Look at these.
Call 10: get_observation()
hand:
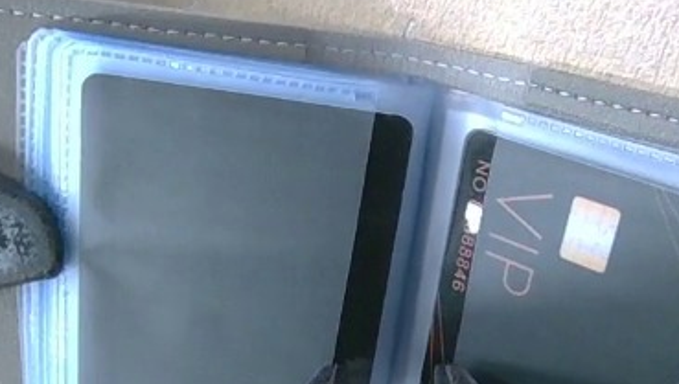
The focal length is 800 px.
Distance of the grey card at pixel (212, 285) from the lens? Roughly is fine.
approximately 14 centimetres
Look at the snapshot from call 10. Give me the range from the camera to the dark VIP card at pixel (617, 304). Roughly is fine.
approximately 13 centimetres
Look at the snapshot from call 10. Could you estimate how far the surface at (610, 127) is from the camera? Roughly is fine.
approximately 13 centimetres
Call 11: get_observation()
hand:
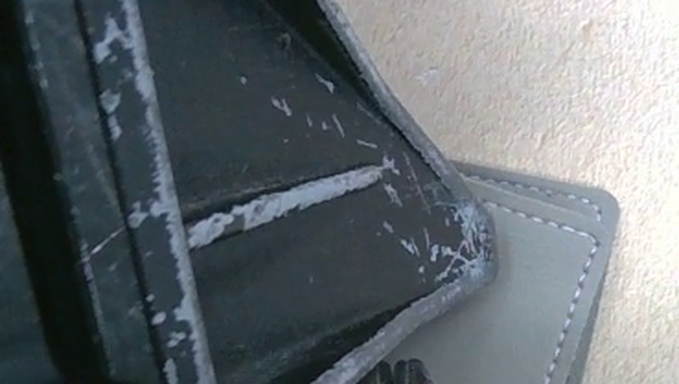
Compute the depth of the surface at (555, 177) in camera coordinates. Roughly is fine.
approximately 16 centimetres
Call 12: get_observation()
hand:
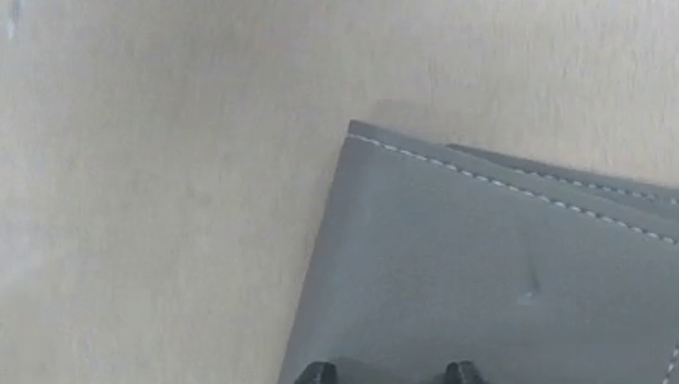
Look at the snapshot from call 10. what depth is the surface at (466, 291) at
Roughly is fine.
approximately 14 centimetres
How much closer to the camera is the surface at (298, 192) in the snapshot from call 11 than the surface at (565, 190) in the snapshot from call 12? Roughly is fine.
6 centimetres
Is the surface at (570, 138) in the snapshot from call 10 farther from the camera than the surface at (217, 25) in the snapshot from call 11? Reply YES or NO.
YES
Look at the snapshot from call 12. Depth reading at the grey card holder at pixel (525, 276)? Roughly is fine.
approximately 16 centimetres
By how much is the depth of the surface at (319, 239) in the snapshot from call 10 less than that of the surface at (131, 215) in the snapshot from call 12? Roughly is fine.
3 centimetres
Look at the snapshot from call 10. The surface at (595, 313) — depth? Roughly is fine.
approximately 13 centimetres
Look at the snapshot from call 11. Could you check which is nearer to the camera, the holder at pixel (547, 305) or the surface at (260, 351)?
the surface at (260, 351)
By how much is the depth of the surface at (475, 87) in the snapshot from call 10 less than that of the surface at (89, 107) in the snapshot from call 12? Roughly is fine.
3 centimetres
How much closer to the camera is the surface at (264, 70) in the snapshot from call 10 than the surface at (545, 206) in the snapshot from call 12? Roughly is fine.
3 centimetres
